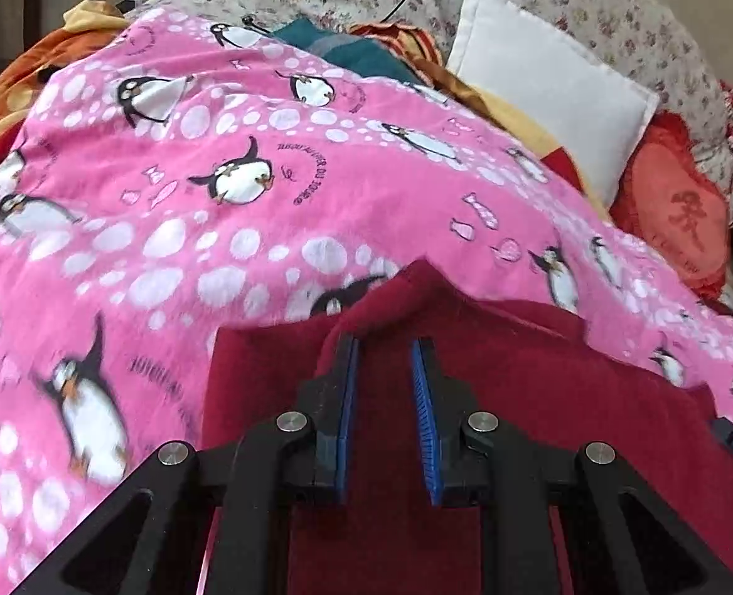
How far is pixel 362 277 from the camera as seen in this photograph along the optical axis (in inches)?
6.24

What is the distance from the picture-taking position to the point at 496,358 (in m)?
0.160

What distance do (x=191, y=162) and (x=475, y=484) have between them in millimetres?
208

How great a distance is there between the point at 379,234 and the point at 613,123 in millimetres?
572

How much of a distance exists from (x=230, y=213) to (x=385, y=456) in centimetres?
12.0

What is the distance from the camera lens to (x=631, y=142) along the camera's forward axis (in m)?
0.526

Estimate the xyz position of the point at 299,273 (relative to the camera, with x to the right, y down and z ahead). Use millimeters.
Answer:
(-26, -9, 149)

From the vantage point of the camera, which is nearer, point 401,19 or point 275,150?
point 275,150

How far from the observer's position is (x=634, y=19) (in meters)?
0.446

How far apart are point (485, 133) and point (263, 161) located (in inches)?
8.24

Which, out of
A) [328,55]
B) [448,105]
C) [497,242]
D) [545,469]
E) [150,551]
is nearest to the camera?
[150,551]

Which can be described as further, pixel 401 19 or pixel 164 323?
pixel 401 19

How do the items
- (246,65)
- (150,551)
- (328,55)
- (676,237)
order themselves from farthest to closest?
(676,237) → (328,55) → (246,65) → (150,551)

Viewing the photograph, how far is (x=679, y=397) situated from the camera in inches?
7.39

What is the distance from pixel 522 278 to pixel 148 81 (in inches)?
10.62

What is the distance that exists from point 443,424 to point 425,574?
8.1 centimetres

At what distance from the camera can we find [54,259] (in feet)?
0.390

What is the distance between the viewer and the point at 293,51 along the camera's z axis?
0.986ft

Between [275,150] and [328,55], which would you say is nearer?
[275,150]

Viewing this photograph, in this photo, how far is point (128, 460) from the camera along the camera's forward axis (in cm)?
10.6

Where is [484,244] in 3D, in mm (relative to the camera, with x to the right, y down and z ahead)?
(59, -26, 185)

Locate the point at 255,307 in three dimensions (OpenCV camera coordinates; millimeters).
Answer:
(-40, 4, 137)

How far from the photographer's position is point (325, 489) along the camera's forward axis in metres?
0.074
